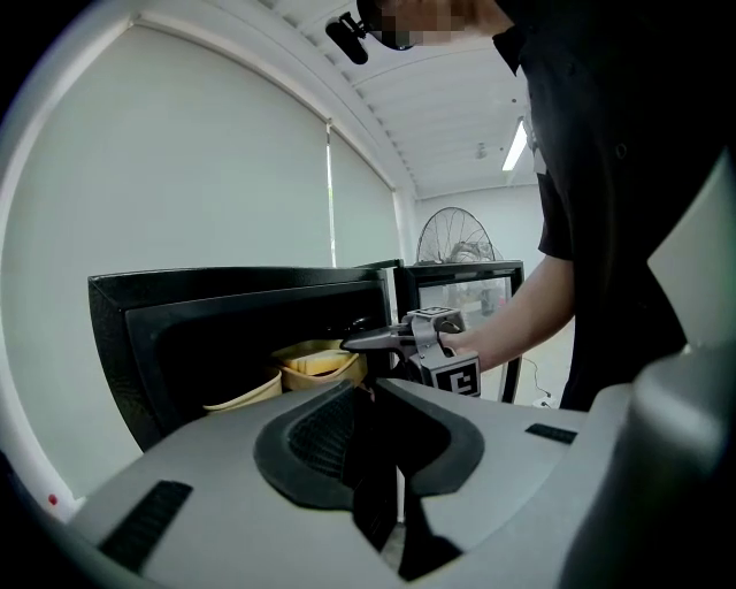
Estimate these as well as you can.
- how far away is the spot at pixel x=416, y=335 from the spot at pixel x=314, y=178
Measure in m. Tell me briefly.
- Close to 1.34 m.
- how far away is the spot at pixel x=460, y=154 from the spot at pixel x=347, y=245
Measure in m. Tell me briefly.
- Close to 2.50 m.
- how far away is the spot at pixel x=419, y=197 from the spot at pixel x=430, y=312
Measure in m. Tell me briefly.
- Close to 3.84 m.
